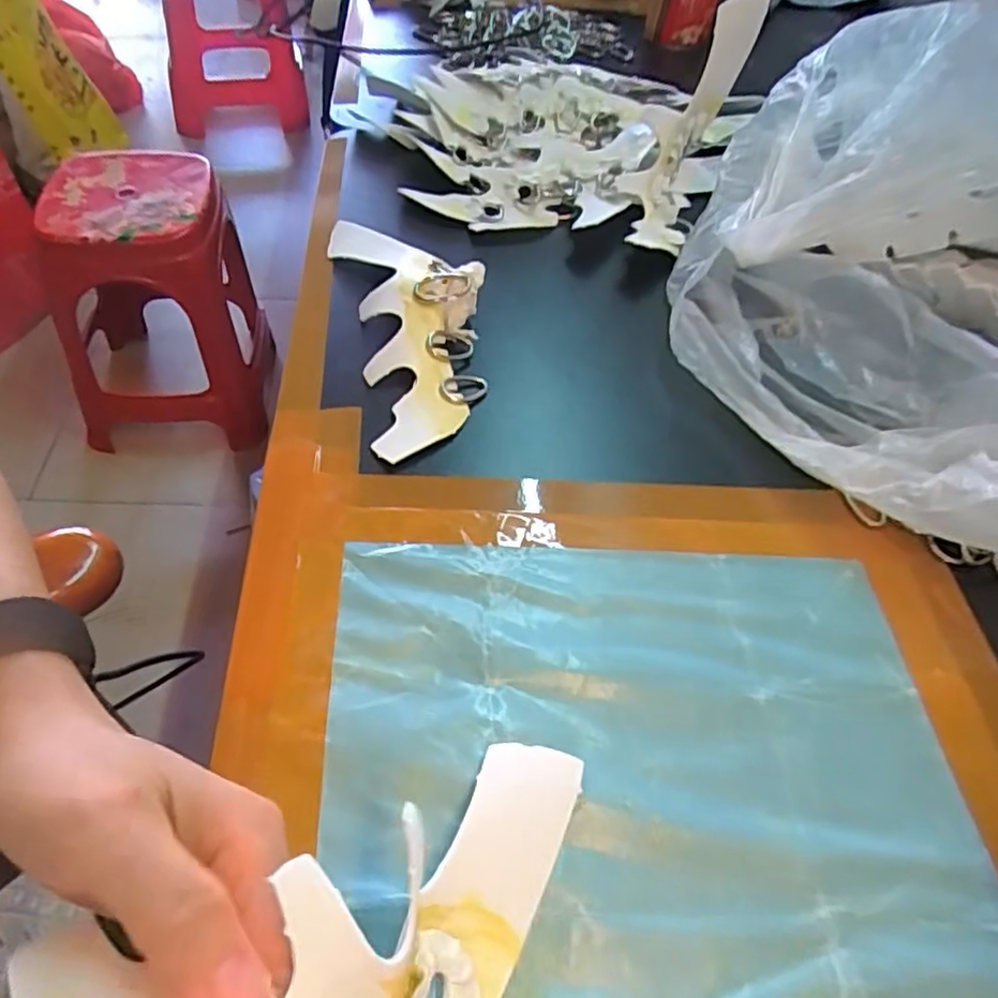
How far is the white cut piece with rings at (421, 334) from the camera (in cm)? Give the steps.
Edges: (341, 220), (396, 466)
Real size ≈ 15.4 cm
Apparent size = sqrt((396 - 341)^2 + (466 - 220)^2) = 252 px
Focal length ≈ 690 px
Distance = focal length * real size / apparent size = 690 * 15.4 / 252 = 42.2 cm
